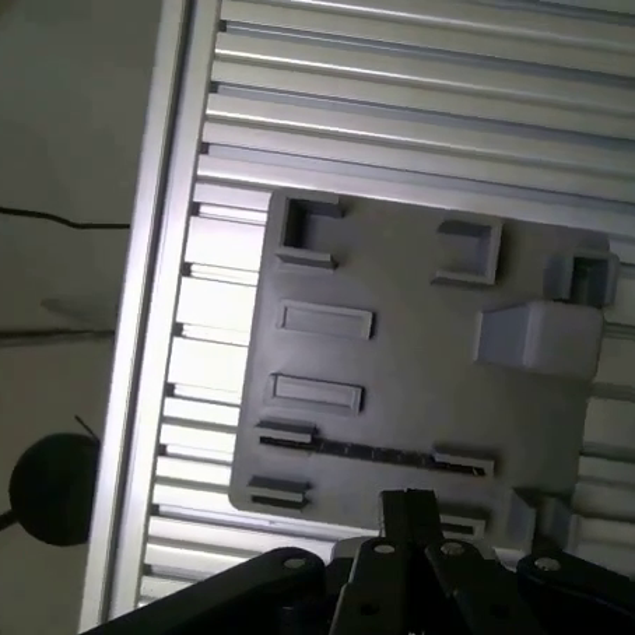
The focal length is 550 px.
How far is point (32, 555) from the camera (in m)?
1.189
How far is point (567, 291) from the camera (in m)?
0.310
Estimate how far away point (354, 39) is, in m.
0.353
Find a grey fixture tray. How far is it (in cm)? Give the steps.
Pixel: (378, 390)
Edges: (250, 346), (588, 395)
Span in pixels = sqrt((588 - 250)^2 + (395 - 346)^2) = 342 px
Actual span: about 21.6 cm
Distance = focal length * actual span / span in pixels = 550 * 21.6 / 342 = 34.7 cm
